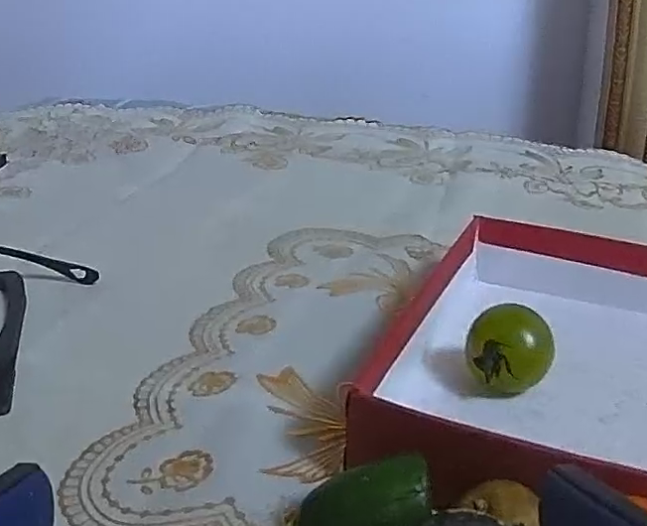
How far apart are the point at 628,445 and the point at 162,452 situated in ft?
0.549

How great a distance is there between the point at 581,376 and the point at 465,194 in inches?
9.27

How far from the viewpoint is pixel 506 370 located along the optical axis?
0.272m

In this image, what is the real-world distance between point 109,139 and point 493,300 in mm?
400

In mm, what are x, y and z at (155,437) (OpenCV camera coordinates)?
(-58, 60, 248)

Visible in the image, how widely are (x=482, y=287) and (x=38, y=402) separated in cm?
22.2

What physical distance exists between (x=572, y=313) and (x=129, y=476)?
0.226 metres

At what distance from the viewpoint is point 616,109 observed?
2.851ft

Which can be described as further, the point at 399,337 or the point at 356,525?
the point at 399,337

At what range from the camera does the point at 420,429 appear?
0.211 meters

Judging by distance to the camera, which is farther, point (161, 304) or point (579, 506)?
point (161, 304)

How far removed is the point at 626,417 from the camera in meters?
0.267

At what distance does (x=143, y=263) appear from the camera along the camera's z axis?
388 mm

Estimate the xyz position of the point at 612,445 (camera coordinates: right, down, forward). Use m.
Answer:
(0.106, 0.065, 0.250)

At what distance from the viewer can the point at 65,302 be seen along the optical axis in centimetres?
33.9

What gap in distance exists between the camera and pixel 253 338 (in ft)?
1.028

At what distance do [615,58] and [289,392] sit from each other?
0.752 meters

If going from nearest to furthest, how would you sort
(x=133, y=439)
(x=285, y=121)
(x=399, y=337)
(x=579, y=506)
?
(x=579, y=506)
(x=133, y=439)
(x=399, y=337)
(x=285, y=121)

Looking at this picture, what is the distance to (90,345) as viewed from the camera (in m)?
0.304

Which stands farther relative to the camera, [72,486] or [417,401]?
[417,401]

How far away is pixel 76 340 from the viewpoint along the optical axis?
0.308 m

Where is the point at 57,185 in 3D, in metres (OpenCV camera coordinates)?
(-0.192, -0.057, 0.510)

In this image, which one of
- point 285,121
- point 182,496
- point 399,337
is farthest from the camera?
point 285,121
